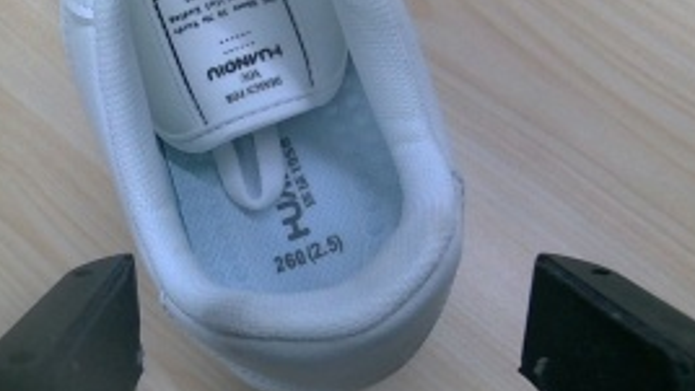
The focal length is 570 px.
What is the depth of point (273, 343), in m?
0.105
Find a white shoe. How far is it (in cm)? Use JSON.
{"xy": [250, 71], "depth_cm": 15.3}
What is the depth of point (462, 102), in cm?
21.8
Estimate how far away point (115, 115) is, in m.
0.124
